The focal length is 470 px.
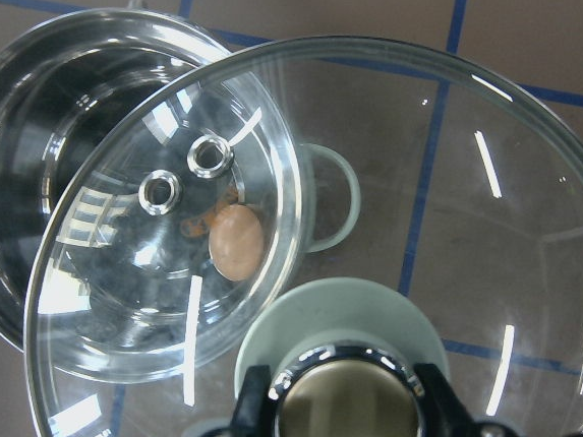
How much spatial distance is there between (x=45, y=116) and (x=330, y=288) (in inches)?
12.13

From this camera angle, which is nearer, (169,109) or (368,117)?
(169,109)

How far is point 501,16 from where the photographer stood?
0.409 m

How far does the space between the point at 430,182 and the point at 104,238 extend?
0.274m

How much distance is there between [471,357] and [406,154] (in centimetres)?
20.5

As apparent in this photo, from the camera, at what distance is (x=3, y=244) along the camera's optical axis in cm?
36.2

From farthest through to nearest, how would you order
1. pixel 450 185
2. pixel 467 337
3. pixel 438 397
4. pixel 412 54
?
pixel 467 337 > pixel 450 185 > pixel 412 54 > pixel 438 397

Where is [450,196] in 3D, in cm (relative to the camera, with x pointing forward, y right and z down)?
(39.0, 13.3, -1.8)

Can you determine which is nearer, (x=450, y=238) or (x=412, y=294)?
(x=450, y=238)

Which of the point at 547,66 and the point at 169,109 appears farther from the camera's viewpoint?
the point at 547,66

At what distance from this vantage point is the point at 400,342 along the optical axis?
0.154m

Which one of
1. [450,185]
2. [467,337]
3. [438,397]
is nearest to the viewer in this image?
[438,397]

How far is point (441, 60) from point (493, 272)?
25.3cm

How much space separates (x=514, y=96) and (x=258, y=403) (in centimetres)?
16.7

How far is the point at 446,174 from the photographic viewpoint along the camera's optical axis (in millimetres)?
387

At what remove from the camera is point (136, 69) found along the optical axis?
1.192 feet

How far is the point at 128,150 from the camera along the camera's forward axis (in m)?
0.216

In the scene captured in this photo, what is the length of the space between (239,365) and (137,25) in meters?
0.250

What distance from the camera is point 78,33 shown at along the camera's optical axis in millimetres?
320

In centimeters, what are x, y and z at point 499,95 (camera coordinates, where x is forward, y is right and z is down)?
(20.8, 9.3, -5.6)

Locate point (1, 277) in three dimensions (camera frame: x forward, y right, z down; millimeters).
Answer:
(352, -212, 44)

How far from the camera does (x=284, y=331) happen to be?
15.8 cm

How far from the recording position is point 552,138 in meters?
0.206
